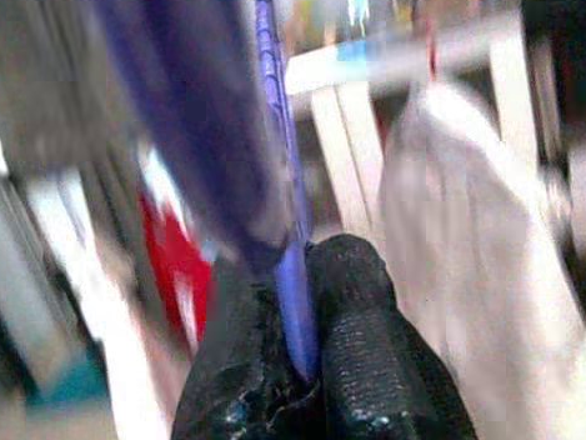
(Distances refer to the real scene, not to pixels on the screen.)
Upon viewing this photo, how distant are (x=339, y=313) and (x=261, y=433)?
0.061 ft

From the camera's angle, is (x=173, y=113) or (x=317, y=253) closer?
(x=173, y=113)

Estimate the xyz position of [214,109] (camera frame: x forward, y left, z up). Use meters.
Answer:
(0.062, 0.010, 0.014)

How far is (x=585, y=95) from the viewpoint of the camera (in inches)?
34.87

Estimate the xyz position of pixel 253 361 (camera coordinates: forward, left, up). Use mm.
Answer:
(62, 5, -17)

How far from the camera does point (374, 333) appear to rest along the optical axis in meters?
0.066

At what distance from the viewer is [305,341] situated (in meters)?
0.064

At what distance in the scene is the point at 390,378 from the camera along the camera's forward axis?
0.201ft

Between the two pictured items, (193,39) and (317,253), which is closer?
(193,39)

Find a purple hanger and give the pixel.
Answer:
(274,146)

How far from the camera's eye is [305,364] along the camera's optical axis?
63 mm

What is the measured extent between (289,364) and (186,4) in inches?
1.69

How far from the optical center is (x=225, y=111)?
63mm

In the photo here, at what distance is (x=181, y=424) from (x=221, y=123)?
36 millimetres

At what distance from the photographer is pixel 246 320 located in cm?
6.7

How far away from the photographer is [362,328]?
6.6cm
